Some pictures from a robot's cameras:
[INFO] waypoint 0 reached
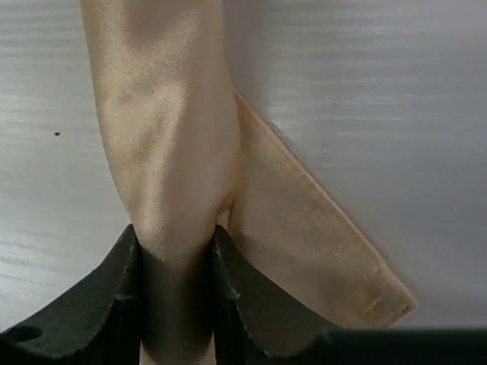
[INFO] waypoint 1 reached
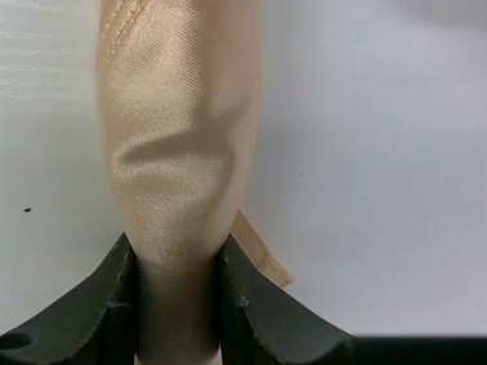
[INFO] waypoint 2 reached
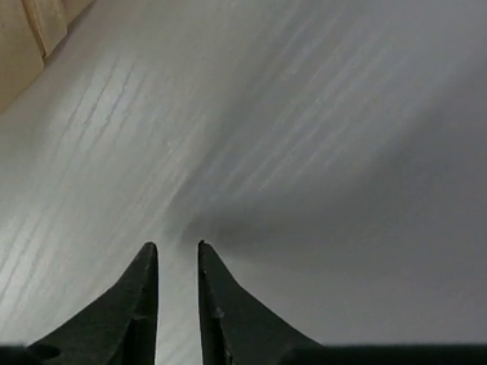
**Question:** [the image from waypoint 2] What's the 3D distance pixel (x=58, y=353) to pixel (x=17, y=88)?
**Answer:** My estimate is 4.3 inches.

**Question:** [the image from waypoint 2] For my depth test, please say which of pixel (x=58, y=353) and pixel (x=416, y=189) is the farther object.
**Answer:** It would be pixel (x=416, y=189).

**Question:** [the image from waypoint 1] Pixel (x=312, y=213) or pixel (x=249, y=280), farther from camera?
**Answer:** Pixel (x=312, y=213), I'd say.

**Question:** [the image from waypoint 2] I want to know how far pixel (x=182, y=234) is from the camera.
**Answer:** Estimated at 6.4 inches.

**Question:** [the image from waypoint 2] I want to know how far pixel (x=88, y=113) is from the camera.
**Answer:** Close to 6.1 inches.

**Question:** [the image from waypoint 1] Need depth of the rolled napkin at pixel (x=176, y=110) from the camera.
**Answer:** Depth: 4.6 inches.

